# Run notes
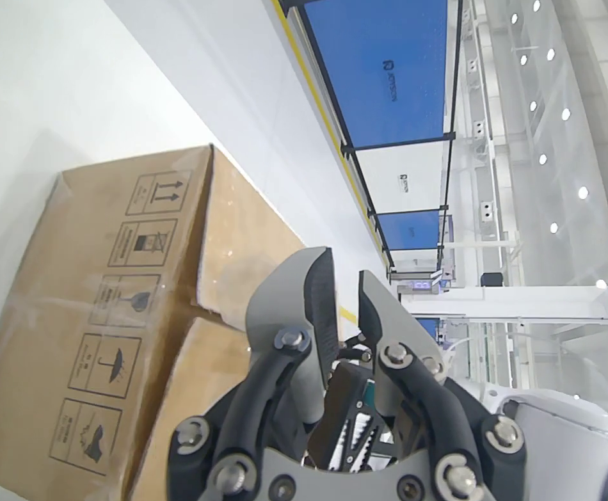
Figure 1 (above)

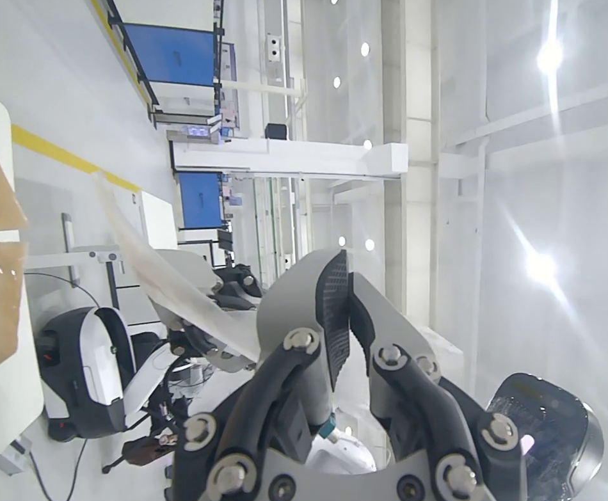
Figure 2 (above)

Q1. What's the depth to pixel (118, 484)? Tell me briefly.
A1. From the lens, pixel (118, 484) is about 7.6 feet away.

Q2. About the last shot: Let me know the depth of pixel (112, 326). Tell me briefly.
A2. The scene depth at pixel (112, 326) is 6.1 feet.

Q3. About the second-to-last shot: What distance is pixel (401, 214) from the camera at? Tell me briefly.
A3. The distance from the camera to pixel (401, 214) is 13.7 feet.

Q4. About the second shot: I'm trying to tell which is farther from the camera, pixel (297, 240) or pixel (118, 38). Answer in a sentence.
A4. Of pixel (297, 240) and pixel (118, 38), the one farther from the camera is pixel (297, 240).

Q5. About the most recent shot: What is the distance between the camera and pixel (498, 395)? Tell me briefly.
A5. The picture puts pixel (498, 395) at a depth of 1.6 feet.

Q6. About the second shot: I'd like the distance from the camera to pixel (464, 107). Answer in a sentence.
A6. From where the picture was taken, pixel (464, 107) is about 16.0 feet away.

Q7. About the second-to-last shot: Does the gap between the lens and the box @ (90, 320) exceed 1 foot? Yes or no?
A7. no

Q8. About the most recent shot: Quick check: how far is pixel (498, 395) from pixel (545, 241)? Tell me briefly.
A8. The distance from pixel (498, 395) to pixel (545, 241) is 14.9 feet.

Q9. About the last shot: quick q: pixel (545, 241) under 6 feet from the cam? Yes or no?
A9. no

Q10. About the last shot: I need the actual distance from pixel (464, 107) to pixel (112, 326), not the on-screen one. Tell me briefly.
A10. As the crow flies, pixel (464, 107) to pixel (112, 326) is 18.2 feet.

